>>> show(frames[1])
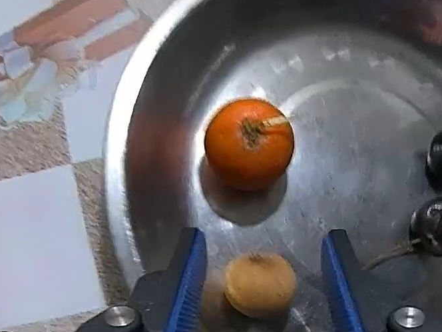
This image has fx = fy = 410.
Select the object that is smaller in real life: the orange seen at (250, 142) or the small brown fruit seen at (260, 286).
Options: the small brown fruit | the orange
the small brown fruit
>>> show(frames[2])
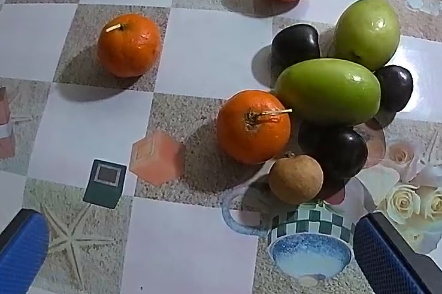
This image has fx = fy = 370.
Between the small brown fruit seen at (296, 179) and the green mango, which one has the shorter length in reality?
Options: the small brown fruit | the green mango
the small brown fruit
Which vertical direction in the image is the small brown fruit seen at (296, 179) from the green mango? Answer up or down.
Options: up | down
down
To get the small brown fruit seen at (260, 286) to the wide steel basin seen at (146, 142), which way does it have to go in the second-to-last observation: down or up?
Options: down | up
up
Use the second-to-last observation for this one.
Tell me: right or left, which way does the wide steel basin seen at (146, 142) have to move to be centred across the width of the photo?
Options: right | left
right
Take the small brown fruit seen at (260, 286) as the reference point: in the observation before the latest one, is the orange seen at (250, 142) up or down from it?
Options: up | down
up
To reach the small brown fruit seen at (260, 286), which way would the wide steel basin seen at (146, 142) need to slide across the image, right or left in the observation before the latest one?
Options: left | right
right
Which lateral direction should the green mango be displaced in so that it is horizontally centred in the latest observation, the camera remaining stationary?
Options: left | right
left
